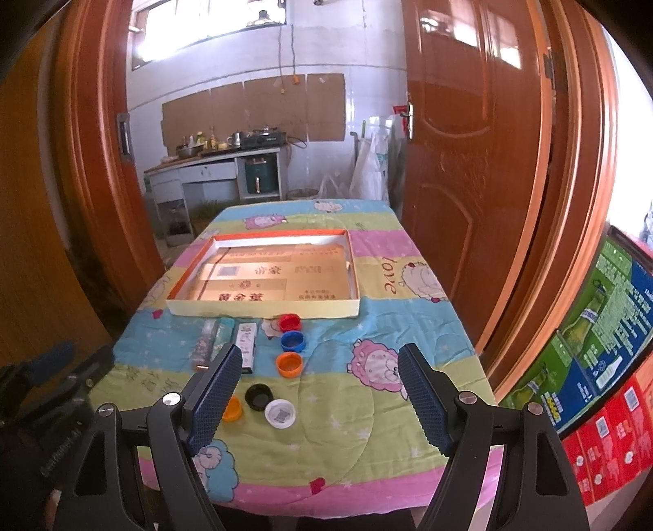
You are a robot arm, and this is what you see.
1. Looking at this photo, would you say point (334, 460) is nearer to the camera than point (192, 94)? Reply YES or NO.
YES
2. Looking at this photo, would you say point (491, 394) is nearer to the camera than point (471, 258)? Reply YES or NO.
YES
3. Looking at this photo, would you say point (391, 364) is nearer to the camera than point (364, 96)? Reply YES or NO.
YES
4. How far is point (491, 394) away from point (364, 96) (centimetres)?
236.5
5. Where along the depth axis is point (364, 148), counting from the camera (centimetres)?
160.5
